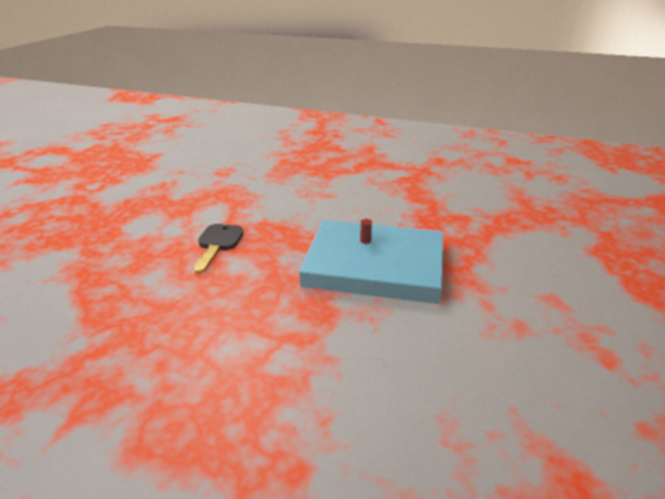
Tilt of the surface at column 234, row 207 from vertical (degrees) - 90°
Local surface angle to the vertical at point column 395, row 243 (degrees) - 90°
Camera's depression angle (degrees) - 34°
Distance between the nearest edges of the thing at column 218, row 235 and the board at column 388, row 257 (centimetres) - 5.1 cm
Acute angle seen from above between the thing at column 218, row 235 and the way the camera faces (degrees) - 10°
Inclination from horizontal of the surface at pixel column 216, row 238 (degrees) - 1°
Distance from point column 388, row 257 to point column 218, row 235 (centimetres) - 11.2 cm
